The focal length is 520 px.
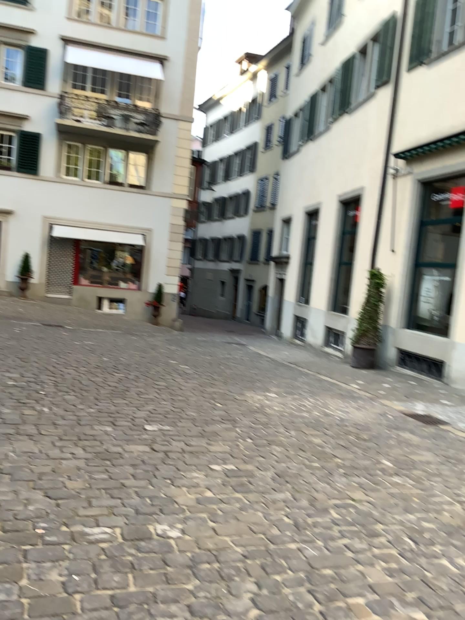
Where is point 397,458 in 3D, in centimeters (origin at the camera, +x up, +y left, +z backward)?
(-133, -142, -444)

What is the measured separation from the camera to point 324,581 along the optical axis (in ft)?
7.74

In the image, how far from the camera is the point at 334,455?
4293mm

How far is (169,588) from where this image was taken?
7.09 feet

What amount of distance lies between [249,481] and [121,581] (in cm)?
141

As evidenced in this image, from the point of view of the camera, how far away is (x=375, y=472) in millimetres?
3984

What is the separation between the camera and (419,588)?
2400 millimetres

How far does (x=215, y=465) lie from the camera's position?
3691mm

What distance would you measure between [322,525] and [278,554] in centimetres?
48

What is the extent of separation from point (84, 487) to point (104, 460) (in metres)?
0.49

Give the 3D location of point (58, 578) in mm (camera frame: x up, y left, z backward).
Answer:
(-1128, 710, -2115)

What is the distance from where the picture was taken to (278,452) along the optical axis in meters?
4.17

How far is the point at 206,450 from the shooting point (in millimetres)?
4000

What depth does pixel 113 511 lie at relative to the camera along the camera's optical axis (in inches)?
109

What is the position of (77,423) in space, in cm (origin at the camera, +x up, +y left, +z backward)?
(-99, 127, -425)
